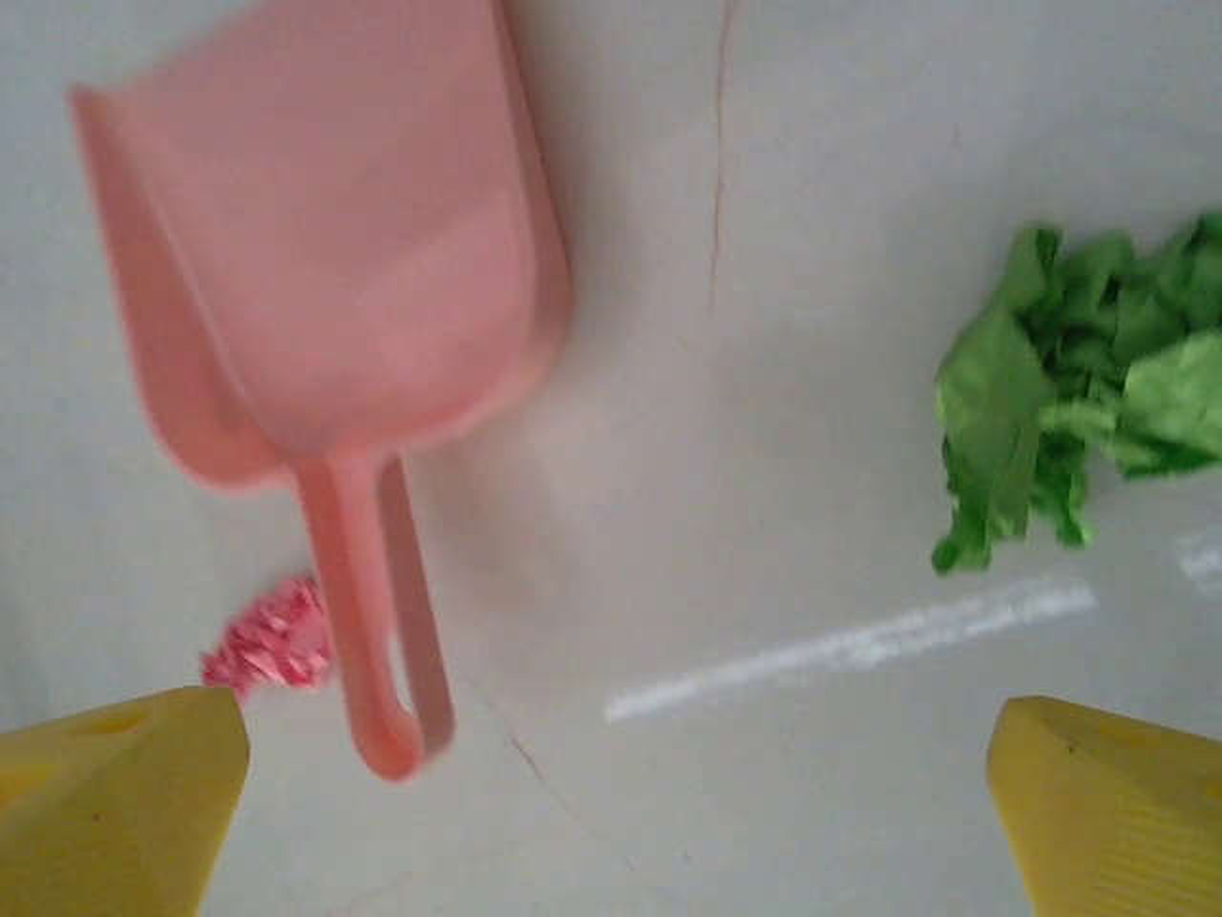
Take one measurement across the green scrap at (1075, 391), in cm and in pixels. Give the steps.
Real size ≈ 5.6 cm
Edge pixels: (1075, 249), (1075, 547)
Apparent size = 547 − 249 = 298 px
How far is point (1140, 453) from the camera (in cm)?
12.6
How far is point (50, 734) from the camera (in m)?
0.079
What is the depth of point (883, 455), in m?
0.163
